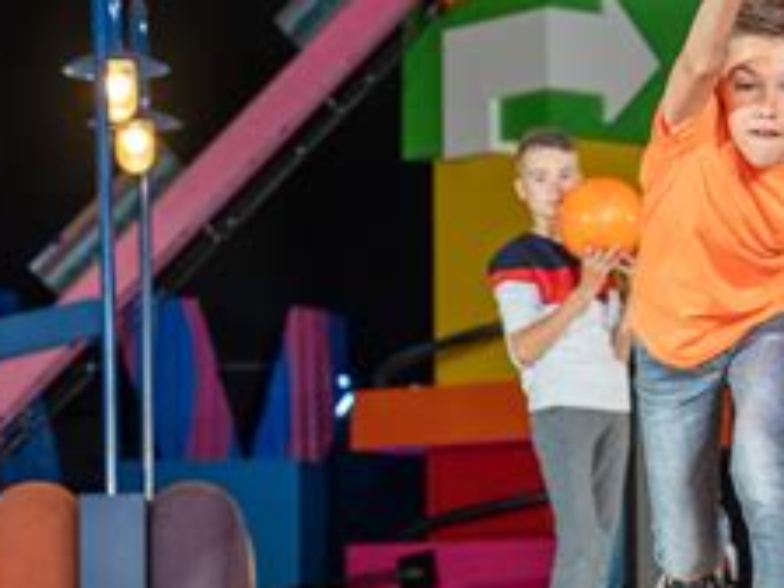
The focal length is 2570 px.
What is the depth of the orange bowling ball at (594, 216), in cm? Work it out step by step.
Opposite edges: (557, 216), (641, 216)
Physical size ≈ 19.9 cm
Size in the image = 641 − 557 = 84 px
Depth = focal length × physical size / size in the image = 2570 × 19.9 / 84 = 608.8 cm
